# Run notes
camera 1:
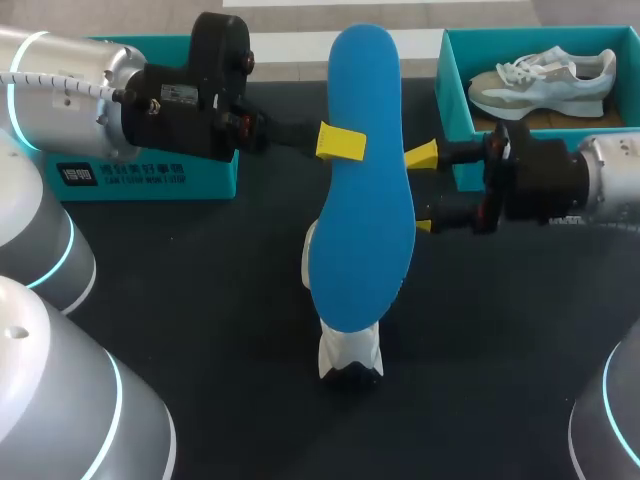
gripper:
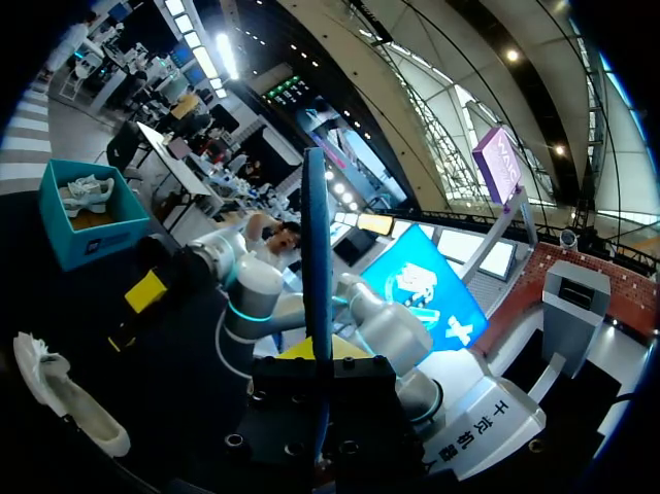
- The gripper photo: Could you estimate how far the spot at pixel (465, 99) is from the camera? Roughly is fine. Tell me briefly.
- Depth: 3.5 meters.
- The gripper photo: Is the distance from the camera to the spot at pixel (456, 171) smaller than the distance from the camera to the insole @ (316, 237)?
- nope
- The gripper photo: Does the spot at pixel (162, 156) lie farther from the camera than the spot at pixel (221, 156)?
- nope
